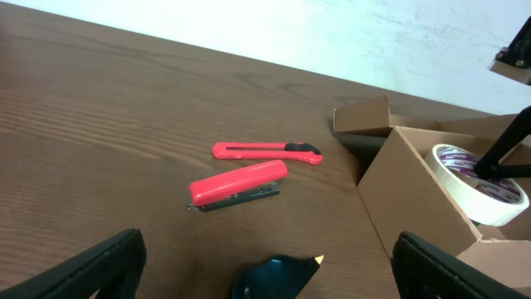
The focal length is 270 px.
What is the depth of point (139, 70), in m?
0.45
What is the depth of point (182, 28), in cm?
55.8
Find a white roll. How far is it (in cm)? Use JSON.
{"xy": [493, 208], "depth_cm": 24.0}
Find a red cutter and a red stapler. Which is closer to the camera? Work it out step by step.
Red cutter: at (299, 152), depth ≈ 36.1 cm
Red stapler: at (226, 190), depth ≈ 26.4 cm
Compare the depths: 26.4 < 36.1
Closer to the camera: red stapler
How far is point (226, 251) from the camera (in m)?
0.25
